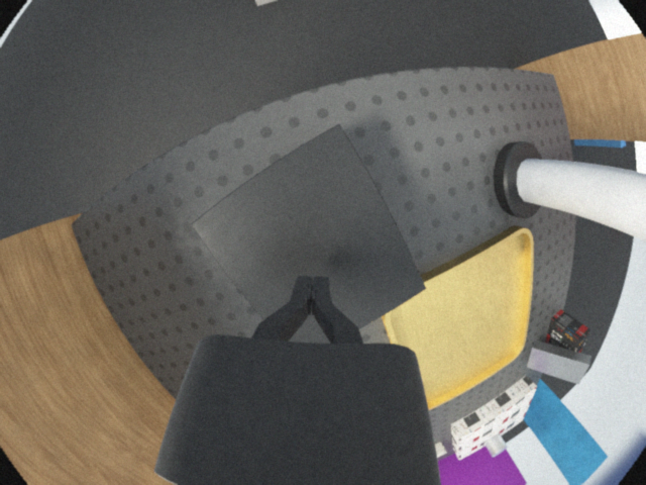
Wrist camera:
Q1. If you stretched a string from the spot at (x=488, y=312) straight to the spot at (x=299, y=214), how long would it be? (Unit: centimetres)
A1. about 27.7 cm

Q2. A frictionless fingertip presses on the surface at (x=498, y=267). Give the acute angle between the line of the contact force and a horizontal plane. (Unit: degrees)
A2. about 90 deg

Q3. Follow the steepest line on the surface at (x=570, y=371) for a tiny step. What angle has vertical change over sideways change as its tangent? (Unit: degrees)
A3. about 64 deg

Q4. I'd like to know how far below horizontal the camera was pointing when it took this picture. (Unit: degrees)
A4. about 74 deg

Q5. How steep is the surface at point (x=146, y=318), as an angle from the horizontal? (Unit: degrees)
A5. about 0 deg

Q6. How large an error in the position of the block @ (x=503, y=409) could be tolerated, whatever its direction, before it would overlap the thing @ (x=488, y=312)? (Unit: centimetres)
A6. about 14.6 cm

